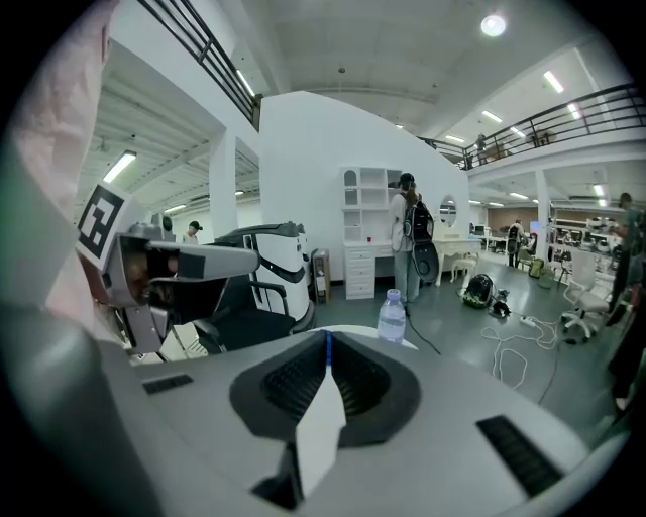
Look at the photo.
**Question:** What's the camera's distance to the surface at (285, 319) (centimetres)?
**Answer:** Somewhere near 95.4 cm.

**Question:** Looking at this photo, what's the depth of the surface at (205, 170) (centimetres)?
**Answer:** That's 244.1 cm.

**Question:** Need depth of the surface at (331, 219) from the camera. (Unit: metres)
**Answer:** That's 2.355 m.

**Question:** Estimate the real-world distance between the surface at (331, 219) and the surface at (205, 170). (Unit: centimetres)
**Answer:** Estimated: 296.1 cm.

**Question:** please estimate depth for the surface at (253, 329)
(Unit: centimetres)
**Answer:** I'd say 83.2 cm.

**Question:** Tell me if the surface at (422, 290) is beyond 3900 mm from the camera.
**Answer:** no

